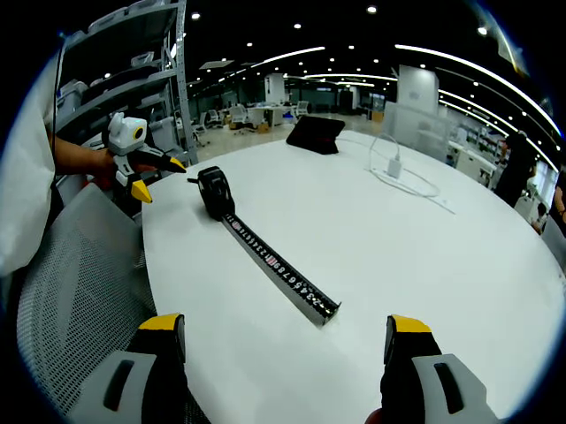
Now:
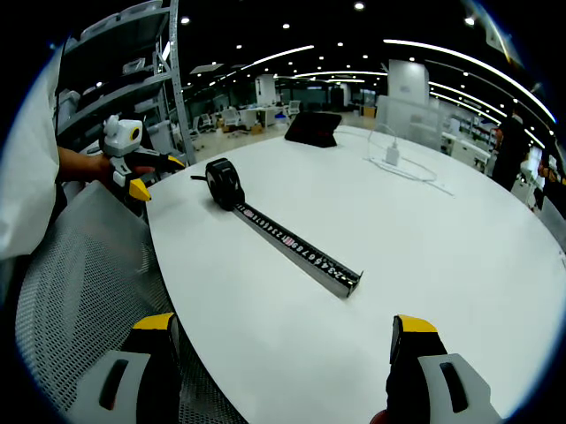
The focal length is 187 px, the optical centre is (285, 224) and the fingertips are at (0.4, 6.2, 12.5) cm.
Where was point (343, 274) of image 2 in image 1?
[321, 301]
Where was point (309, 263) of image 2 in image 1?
[289, 287]
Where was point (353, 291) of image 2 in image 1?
[329, 320]
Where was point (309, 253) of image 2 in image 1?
[289, 275]
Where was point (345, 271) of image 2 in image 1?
[324, 299]
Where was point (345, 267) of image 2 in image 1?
[324, 294]
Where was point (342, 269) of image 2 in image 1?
[321, 297]
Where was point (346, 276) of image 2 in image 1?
[324, 304]
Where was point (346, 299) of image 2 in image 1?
[322, 327]
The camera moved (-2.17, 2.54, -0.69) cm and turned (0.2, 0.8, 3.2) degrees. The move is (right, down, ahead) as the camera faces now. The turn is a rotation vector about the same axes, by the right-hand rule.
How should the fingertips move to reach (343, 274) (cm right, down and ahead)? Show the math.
Same point in image 1: (321, 301)
Lens distortion: too large to triangulate
Depth by eye ~ 18.8 cm
Right of the camera ~ 6.2 cm
Down from the camera ~ 5.3 cm
Offset = (right, down, depth) - fingertips = (6.2, 5.3, 18.8) - (0.4, 6.2, 12.5) = (5.8, -0.9, 6.3) cm
Between the fingers? no
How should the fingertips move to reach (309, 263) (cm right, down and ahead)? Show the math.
Same point in image 1: (289, 287)
Lens distortion: too large to triangulate
Depth by eye ~ 20.7 cm
Right of the camera ~ 2.8 cm
Down from the camera ~ 4.4 cm
Offset = (right, down, depth) - fingertips = (2.8, 4.4, 20.7) - (0.4, 6.2, 12.5) = (2.4, -1.8, 8.2) cm
Between the fingers? no
